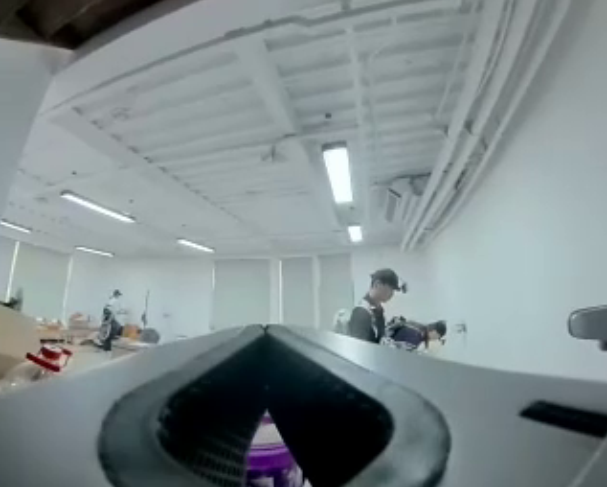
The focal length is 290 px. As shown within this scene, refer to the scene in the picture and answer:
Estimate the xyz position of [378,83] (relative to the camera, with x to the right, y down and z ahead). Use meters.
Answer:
(0.547, -1.081, 1.795)

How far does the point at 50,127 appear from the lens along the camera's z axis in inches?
70.83

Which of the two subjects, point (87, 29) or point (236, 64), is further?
point (236, 64)

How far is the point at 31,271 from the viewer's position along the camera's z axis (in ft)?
13.116

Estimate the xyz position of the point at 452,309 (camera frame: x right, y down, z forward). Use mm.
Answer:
(2128, 986, 4054)

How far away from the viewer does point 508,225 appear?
228.7cm

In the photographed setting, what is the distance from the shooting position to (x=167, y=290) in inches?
210.18

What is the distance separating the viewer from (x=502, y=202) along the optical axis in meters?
2.304

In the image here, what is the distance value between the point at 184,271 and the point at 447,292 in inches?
180.68

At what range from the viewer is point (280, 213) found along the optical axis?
448.3 cm

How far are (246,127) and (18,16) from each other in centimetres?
177.3

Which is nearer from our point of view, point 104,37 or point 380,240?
point 104,37

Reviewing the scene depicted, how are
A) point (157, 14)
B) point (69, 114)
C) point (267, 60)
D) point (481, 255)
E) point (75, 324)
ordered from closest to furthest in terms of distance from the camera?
point (157, 14) < point (267, 60) < point (69, 114) < point (481, 255) < point (75, 324)

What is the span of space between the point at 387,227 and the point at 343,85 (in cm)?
330.9

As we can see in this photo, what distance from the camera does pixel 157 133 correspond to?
2206 mm

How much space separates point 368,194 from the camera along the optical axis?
3.567 meters

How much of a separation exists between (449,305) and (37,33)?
5.204m
